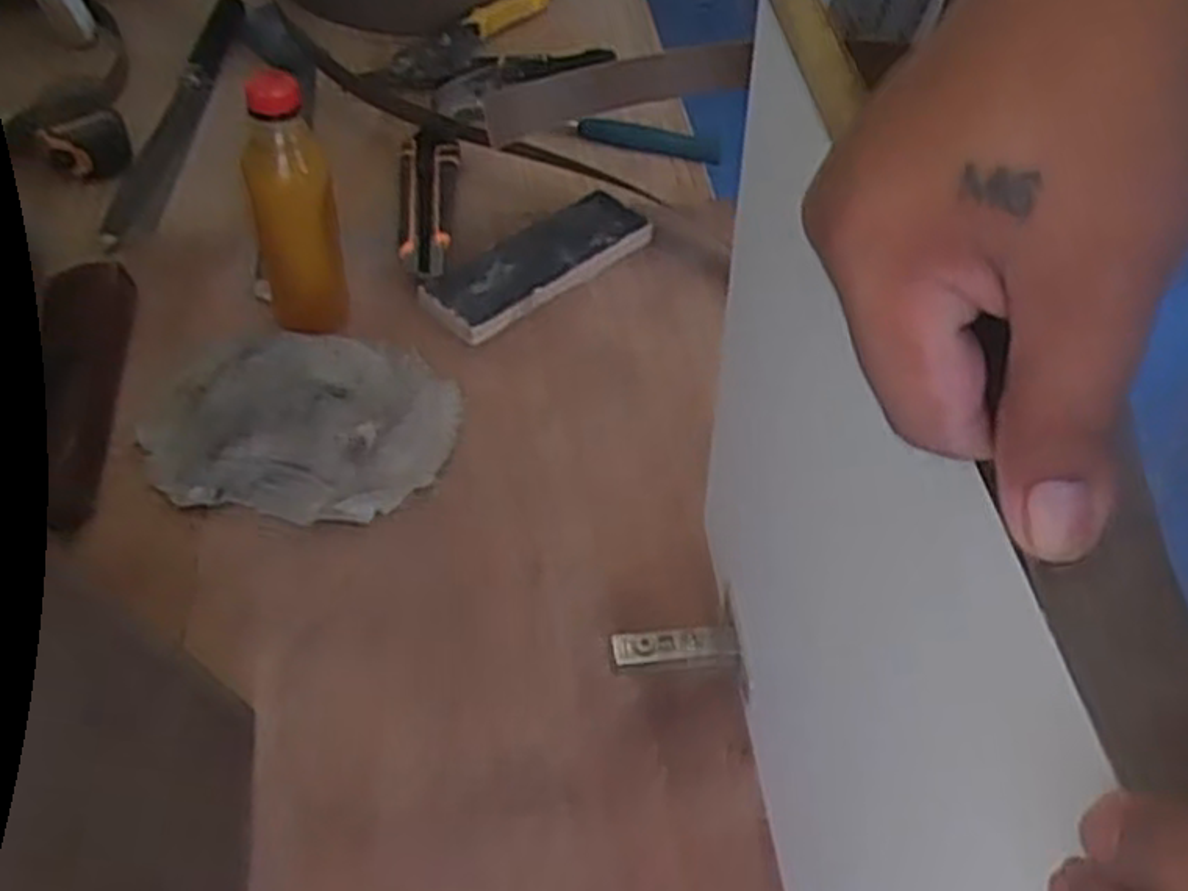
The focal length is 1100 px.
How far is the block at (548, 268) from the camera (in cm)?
80.0
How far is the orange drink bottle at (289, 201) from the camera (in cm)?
67.8
